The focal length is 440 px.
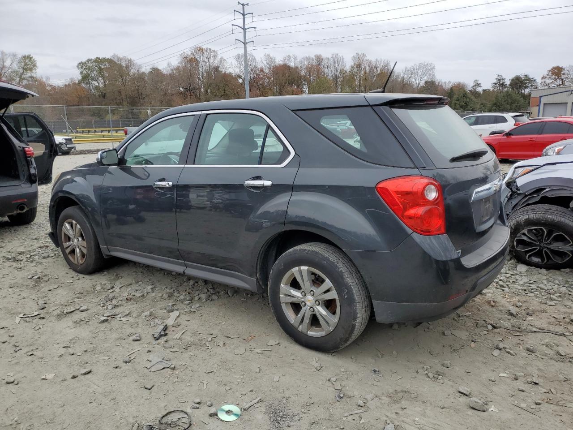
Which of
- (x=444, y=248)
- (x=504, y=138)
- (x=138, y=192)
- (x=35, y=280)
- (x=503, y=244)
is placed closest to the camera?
(x=444, y=248)

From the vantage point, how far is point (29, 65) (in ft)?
210

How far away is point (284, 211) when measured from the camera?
2.96 meters

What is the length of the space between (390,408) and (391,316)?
527 millimetres

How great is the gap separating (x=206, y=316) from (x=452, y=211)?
2.16 m

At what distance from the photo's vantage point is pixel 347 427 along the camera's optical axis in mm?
2389

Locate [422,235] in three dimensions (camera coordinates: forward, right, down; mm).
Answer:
(2568, 793, 119)

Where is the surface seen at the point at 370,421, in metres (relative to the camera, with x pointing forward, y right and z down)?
(2.43, 0.46, 1.14)

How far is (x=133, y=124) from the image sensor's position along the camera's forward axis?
36031 mm

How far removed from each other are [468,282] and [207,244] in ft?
6.27

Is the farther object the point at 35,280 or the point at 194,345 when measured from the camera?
the point at 35,280

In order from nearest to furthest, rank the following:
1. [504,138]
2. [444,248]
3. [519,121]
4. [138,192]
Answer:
[444,248] < [138,192] < [504,138] < [519,121]

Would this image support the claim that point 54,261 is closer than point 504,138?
Yes

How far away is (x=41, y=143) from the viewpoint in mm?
8508

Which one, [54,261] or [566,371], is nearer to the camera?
[566,371]

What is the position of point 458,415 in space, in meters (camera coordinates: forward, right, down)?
(2.45, 0.96, 1.12)

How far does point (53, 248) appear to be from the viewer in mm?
5703

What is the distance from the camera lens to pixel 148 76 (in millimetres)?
59875

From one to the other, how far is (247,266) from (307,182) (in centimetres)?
84

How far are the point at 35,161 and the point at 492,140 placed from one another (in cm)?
1328

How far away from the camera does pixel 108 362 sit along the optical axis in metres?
3.04

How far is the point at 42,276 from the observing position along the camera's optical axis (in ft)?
15.5

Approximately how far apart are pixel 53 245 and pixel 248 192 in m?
3.95
